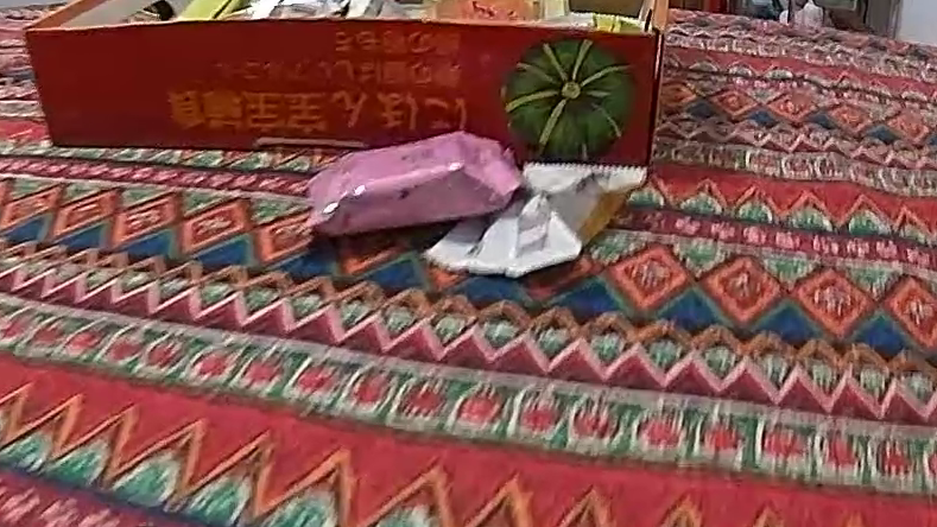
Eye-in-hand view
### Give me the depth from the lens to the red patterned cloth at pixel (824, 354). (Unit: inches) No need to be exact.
Depth: 11 inches.

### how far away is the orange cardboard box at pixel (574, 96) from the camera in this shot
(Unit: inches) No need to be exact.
I'd say 14 inches.

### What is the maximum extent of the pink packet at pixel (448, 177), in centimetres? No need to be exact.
8 centimetres.

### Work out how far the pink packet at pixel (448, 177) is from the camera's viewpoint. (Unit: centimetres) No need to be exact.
Estimated at 32 centimetres.

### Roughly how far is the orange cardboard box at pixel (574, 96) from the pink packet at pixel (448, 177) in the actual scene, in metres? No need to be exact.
I get 0.08 metres.

